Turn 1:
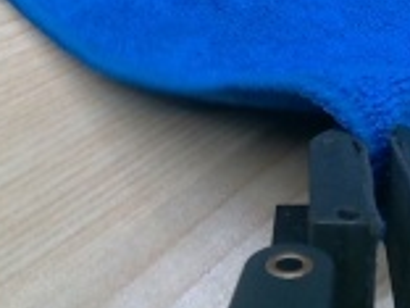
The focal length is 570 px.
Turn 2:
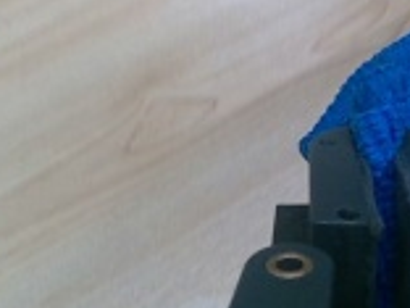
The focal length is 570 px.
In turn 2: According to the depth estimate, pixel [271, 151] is 17.2 cm from the camera.
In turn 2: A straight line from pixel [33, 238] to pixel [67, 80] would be 5.4 cm long.
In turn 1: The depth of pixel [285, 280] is 6.9 cm.
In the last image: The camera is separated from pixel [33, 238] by 16.7 cm.
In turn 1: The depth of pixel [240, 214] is 13.9 cm.
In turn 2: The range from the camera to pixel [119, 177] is 17.4 cm.
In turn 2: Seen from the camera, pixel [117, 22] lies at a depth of 20.5 cm.
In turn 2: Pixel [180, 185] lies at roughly 17.0 cm from the camera.
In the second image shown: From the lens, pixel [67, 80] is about 19.4 cm away.
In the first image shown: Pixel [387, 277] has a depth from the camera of 11.3 cm.
